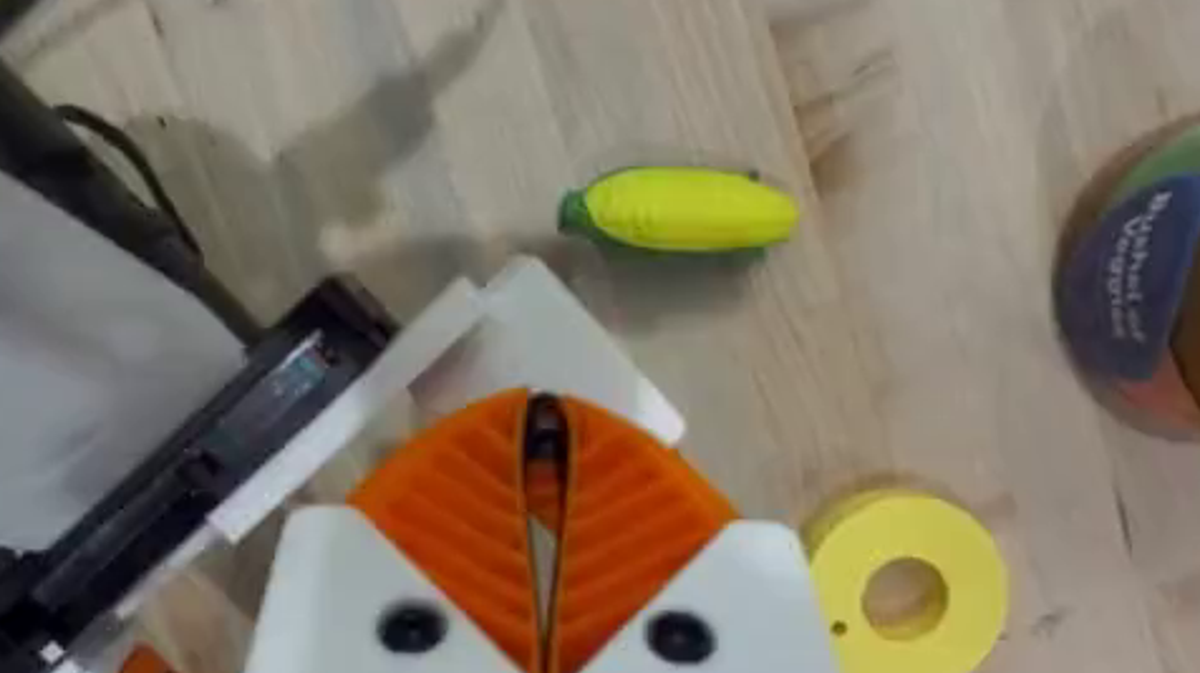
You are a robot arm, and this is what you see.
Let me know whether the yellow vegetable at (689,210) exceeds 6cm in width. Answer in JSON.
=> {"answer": false}
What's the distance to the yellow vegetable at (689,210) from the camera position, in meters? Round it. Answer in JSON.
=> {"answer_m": 0.34}
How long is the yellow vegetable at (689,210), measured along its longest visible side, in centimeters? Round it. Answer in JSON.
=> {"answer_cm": 9}
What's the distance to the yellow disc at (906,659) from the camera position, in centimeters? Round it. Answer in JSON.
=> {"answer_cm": 39}
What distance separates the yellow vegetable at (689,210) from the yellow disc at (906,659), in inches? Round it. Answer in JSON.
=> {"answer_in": 8}
